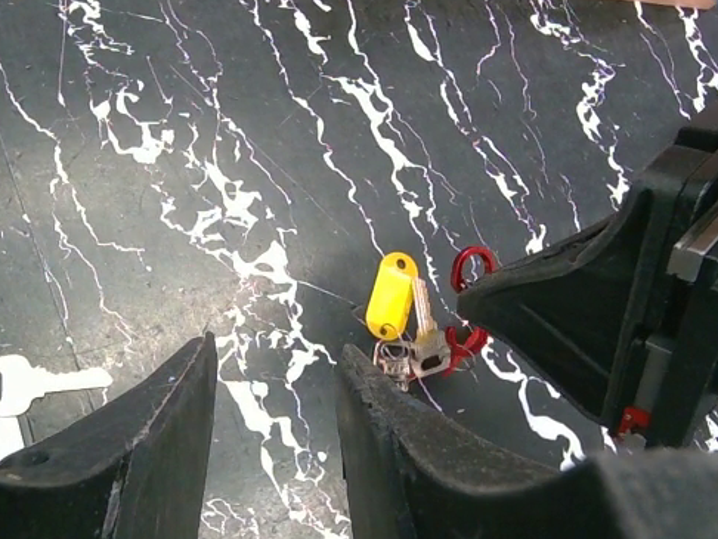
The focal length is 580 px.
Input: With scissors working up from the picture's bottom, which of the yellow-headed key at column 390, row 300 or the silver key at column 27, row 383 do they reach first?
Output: the silver key
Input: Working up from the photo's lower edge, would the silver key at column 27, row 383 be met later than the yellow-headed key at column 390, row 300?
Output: no
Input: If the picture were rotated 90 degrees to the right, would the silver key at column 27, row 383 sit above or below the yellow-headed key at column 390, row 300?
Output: above
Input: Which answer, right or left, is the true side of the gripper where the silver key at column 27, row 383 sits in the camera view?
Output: left
